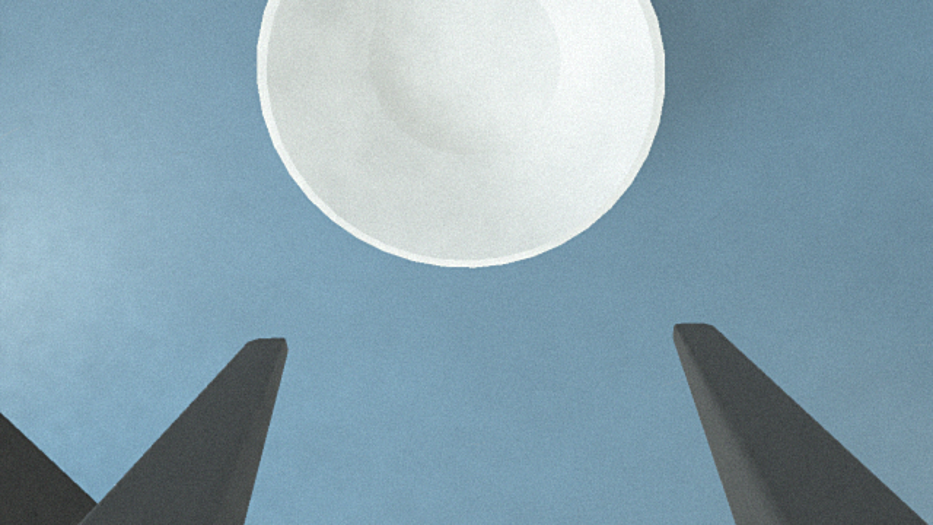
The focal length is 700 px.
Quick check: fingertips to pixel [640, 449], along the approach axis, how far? Counting only the direction the gripper points, pixel [640, 449] is ahead of the jaw tips by 15.1 centimetres.
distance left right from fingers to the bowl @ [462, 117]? The sideways correction needed to align the end effector with the bowl is 0.2 centimetres to the left.
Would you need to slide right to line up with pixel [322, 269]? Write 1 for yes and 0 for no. 0
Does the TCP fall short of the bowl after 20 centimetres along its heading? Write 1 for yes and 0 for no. 0
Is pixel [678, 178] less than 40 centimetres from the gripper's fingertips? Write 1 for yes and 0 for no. 1
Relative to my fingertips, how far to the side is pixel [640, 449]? The left/right gap between the gripper fingers and pixel [640, 449] measures 8.8 centimetres to the right.
